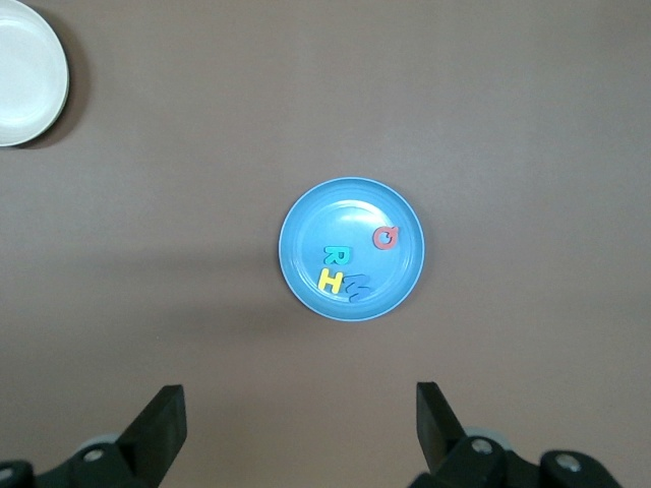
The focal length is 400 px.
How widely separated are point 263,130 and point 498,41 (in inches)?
13.42

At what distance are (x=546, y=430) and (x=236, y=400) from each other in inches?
18.05

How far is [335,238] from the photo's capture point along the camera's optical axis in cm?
55.2

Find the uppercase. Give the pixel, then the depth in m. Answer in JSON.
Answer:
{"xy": [332, 281], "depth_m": 0.554}

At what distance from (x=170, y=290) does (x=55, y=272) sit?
0.576 ft

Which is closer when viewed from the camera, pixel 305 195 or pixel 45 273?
pixel 305 195

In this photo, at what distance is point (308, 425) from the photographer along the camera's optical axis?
584 millimetres

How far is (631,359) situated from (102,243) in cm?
78.1

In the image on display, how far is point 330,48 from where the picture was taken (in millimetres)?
535

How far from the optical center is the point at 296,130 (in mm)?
547

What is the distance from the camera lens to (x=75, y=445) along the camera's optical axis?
0.60 meters

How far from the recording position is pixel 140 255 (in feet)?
1.87

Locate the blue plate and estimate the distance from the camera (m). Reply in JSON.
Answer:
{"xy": [305, 219], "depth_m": 0.546}

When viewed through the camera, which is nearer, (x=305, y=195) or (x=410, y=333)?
(x=305, y=195)

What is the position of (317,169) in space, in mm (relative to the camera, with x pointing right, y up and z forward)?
(-14, 107, 550)

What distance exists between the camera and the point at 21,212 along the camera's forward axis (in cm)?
57.2

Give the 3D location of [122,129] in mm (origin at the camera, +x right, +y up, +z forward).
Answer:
(-292, 165, 556)

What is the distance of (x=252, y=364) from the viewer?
578mm

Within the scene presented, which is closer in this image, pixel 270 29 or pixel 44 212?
pixel 270 29
